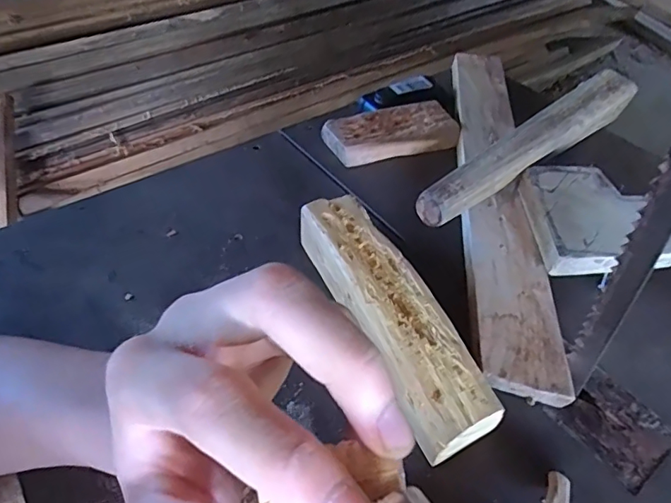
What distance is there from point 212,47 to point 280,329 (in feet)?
4.384

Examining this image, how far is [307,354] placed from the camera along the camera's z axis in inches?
4.77

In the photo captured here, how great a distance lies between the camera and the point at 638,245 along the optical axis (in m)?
0.255

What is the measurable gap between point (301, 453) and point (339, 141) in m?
0.427

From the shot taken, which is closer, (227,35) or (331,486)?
(331,486)

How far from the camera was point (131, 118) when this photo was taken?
47.31 inches

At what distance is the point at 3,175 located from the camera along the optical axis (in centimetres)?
109.6

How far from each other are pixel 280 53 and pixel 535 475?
1.275 metres

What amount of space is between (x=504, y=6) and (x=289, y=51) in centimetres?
76.2

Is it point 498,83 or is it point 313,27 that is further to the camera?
point 313,27

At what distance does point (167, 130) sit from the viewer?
49.33 inches

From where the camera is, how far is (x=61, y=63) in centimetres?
118.0

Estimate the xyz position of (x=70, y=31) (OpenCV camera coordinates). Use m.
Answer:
(-0.611, -0.508, 1.159)

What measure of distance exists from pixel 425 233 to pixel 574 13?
5.806ft

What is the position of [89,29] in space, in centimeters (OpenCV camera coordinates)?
(-56.6, -51.1, 115.4)

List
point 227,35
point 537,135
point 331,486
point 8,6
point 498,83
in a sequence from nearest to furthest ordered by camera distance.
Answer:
point 331,486 < point 537,135 < point 498,83 < point 8,6 < point 227,35

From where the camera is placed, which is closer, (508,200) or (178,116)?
(508,200)

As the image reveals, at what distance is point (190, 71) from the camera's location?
1.283 metres

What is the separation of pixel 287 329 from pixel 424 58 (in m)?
1.562

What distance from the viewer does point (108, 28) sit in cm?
118.3

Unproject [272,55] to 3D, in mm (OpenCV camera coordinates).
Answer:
(-170, -529, 1353)

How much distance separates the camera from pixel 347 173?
0.510 metres

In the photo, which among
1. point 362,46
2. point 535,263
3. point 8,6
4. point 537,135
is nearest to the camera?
point 535,263
